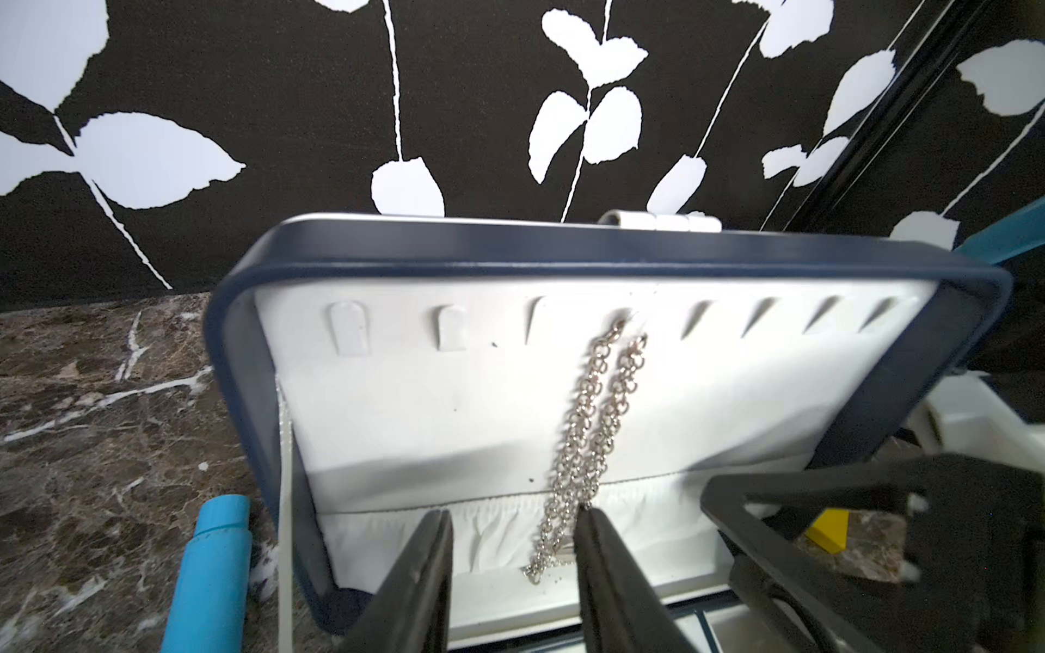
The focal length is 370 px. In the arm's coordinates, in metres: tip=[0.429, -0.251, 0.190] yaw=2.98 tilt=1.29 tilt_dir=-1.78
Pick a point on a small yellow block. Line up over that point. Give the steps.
Small yellow block: pixel (829, 531)
Going straight down, the gripper lands at: (479, 615)
Offset right in the image ≈ 0.259 m
Offset up in the image ≈ 0.059 m
Image right, in the arm's axes = (cos(yaw), sin(yaw)) = (cos(2.98), sin(2.98)) = (-0.987, 0.161)
Image up, in the arm's axes = (-sin(yaw), cos(yaw)) = (-0.161, -0.987)
Move = offset right × image right + offset up × image up = 0.259 × (-0.987, 0.161) + 0.059 × (-0.161, -0.987) = (-0.265, -0.017) m
Target = tip + move = (0.429, -0.251) + (-0.265, -0.017) = (0.164, -0.268) m
Distance to move = √((-0.265)² + (-0.017)²) = 0.266 m
Lined up to begin with (within 0.02 m)? 0.266 ≥ 0.02, so no
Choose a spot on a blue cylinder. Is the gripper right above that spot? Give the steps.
Blue cylinder: pixel (204, 622)
Going straight down, the gripper lands at: (479, 615)
Offset right in the image ≈ -0.132 m
Offset up in the image ≈ 0.001 m
Image right, in the arm's axes = (cos(yaw), sin(yaw)) = (cos(2.98), sin(2.98)) = (-0.987, 0.161)
Image up, in the arm's axes = (-sin(yaw), cos(yaw)) = (-0.161, -0.987)
Move = offset right × image right + offset up × image up = -0.132 × (-0.987, 0.161) + 0.001 × (-0.161, -0.987) = (0.130, -0.022) m
Target = tip + move = (0.429, -0.251) + (0.130, -0.022) = (0.559, -0.273) m
Distance to move = √(0.130² + (-0.022)²) = 0.132 m
Lined up (within 0.02 m)? 0.132 ≥ 0.02, so no
